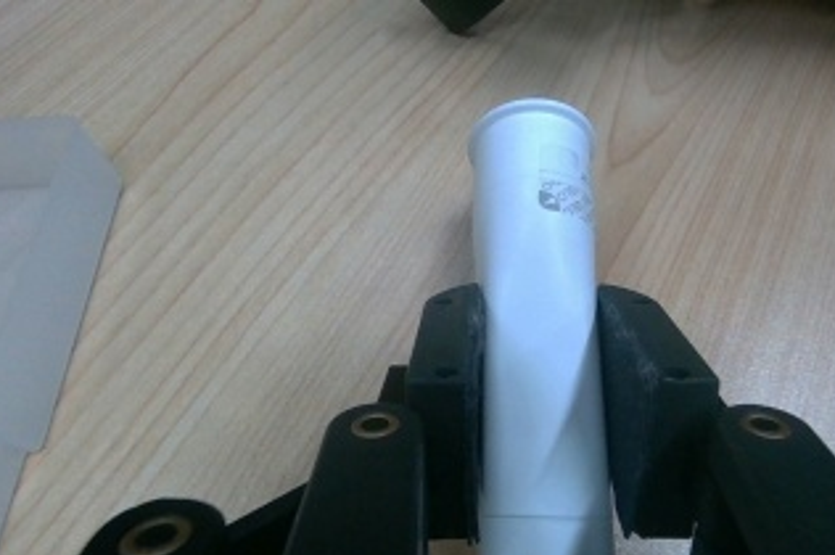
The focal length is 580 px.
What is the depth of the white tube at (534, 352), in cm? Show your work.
Actual size: about 1.7 cm
Endpoints: (484, 353), (598, 352)
Apparent size = sqrt((598 - 484)^2 + (353 - 352)^2) = 114 px
Depth = focal length * actual size / apparent size = 580 * 1.7 / 114 = 8.6 cm
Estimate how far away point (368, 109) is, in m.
0.16
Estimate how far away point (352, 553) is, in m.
0.05
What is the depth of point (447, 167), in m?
0.15
